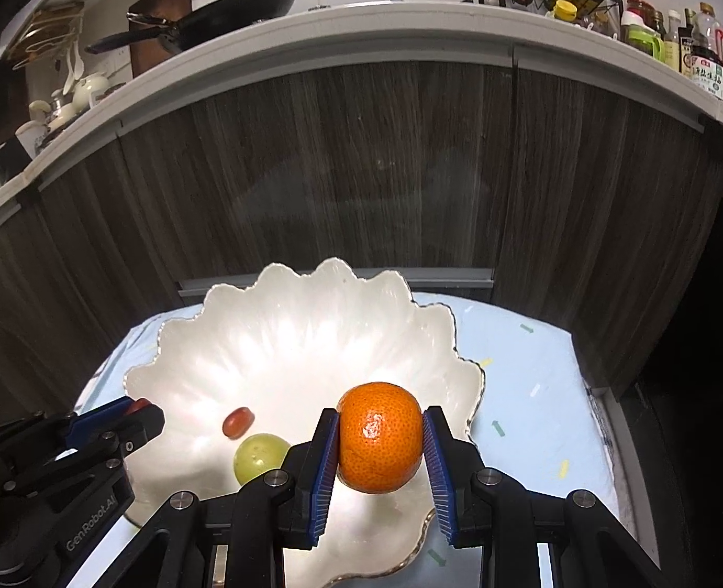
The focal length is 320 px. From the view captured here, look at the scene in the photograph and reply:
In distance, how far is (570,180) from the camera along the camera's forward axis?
36.8 centimetres

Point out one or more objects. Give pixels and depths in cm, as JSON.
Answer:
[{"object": "light blue cloth", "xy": [533, 416], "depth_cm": 22.3}, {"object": "mandarin", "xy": [379, 437], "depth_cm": 10.0}, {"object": "bowl", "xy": [324, 305], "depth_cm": 31.0}]

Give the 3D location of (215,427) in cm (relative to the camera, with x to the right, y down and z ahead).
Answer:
(-13.2, 11.5, 25.0)

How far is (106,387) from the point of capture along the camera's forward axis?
295 mm

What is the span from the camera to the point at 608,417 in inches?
24.72

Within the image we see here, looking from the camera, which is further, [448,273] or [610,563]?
[448,273]

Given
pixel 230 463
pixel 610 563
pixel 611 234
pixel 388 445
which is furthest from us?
pixel 611 234

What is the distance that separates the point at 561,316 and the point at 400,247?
33.1 cm

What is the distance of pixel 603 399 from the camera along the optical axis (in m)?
0.667

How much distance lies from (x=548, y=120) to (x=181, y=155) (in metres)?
0.517

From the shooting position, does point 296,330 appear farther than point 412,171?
No

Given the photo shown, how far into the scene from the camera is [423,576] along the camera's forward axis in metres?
0.145

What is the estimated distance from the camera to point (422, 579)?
14.3 centimetres

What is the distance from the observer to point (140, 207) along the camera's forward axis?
467 mm

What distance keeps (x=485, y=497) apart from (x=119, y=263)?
74.4cm

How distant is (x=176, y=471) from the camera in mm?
203

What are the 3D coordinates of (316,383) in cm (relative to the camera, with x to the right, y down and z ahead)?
(-4.1, 8.0, 28.3)

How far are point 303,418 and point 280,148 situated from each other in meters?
0.343
